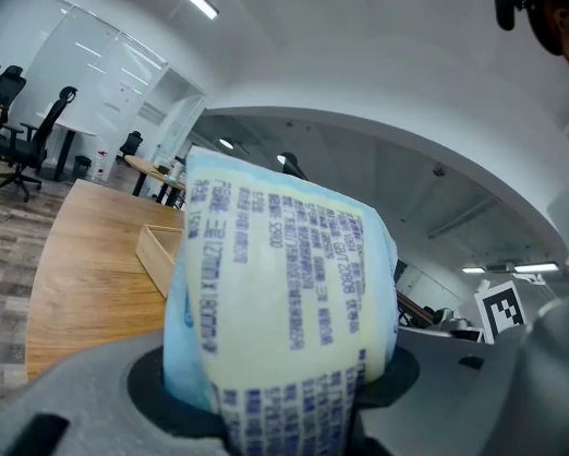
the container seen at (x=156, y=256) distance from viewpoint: 27.5 centimeters.
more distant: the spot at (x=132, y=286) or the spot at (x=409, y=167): The spot at (x=409, y=167).
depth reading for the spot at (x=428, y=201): 384.2 centimeters.
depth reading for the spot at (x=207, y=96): 267.1 centimeters.
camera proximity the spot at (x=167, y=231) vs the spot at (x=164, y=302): The spot at (x=164, y=302).
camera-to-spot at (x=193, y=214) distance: 6.7 centimeters.
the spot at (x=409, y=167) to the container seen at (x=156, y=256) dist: 473.4 centimeters.
